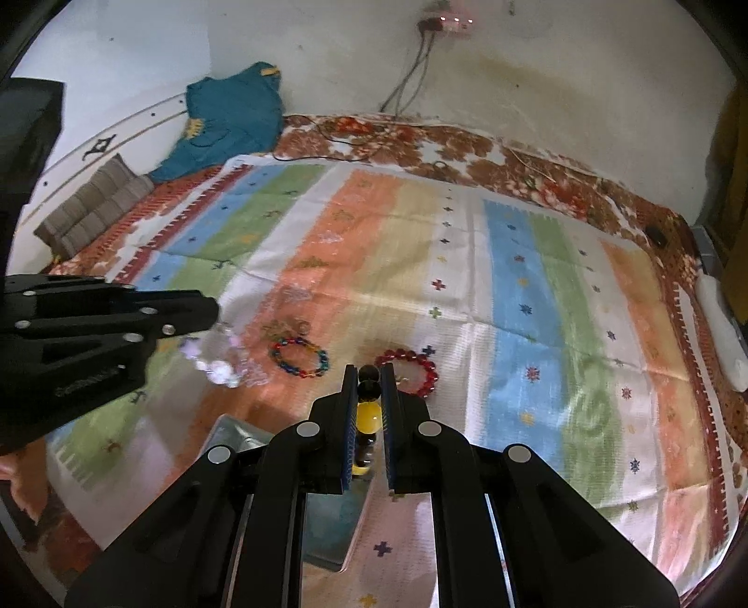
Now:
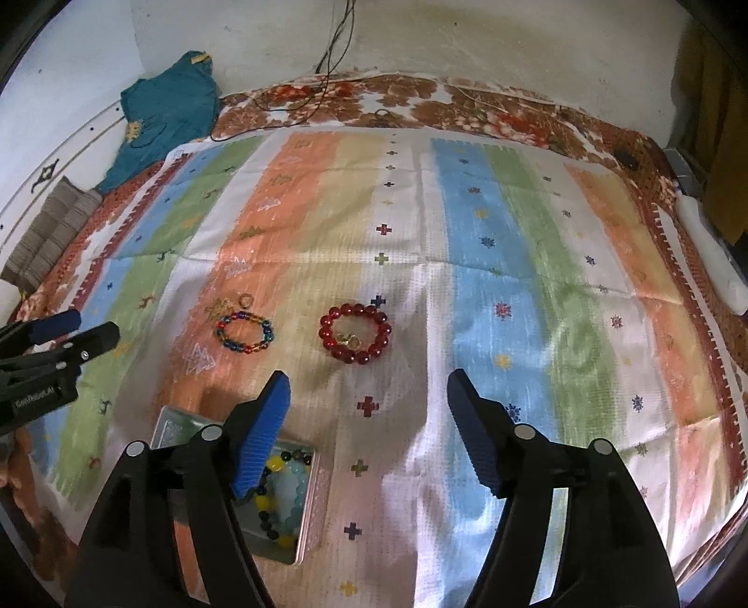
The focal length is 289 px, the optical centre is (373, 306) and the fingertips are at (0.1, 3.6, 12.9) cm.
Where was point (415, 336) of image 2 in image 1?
[457, 387]
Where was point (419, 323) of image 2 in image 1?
[461, 376]
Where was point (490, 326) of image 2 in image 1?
[520, 387]
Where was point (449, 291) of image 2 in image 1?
[490, 351]
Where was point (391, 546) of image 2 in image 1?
[416, 565]
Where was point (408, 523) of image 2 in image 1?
[434, 546]
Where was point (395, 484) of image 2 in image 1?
[428, 511]
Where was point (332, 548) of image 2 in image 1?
[359, 563]
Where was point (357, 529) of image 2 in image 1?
[387, 547]
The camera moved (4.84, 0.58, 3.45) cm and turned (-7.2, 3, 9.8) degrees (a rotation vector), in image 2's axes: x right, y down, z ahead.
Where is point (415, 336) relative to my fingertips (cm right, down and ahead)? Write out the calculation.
Same point in image 1: (457, 387)
Lens distortion: too large to triangulate
Estimated depth ≈ 28.9 cm
Right of the camera = (x − centre x) × depth / focal length = (415 − 373) × 28.9 / 289 = 4.2 cm
Down from the camera = (y − centre y) × depth / focal length = (336 − 306) × 28.9 / 289 = 3.0 cm
From the fingertips = (right, down, depth) − fingertips = (4.2, 3.0, 28.9) − (0.1, 3.6, 12.9) = (4.1, -0.6, 16.0) cm
Between the fingers? no
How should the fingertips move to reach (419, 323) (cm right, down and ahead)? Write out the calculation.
Same point in image 1: (461, 376)
Lens distortion: too large to triangulate
Estimated depth ≈ 29.7 cm
Right of the camera ≈ 4.8 cm
Down from the camera ≈ 1.9 cm
From the fingertips = (right, down, depth) − fingertips = (4.8, 1.9, 29.7) − (0.1, 3.6, 12.9) = (4.7, -1.7, 16.8) cm
Between the fingers? no
